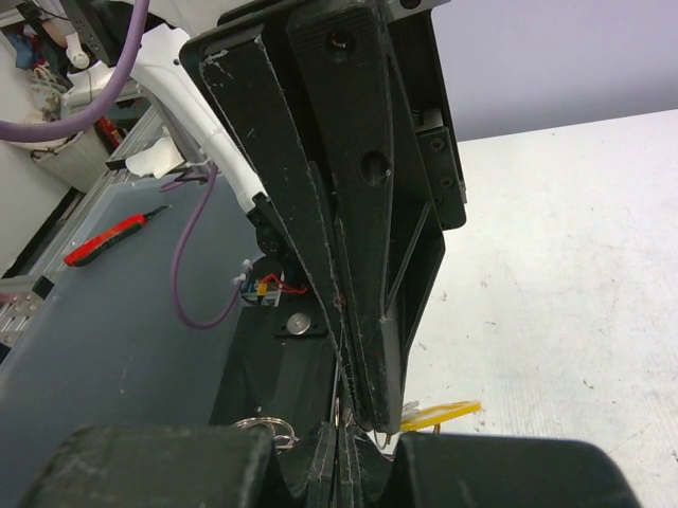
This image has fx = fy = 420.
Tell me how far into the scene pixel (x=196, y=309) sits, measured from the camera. 0.566 m
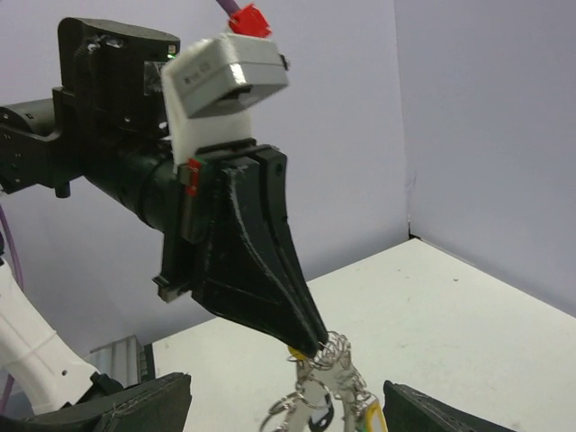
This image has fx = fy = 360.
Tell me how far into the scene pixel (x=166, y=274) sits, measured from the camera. 0.208 m
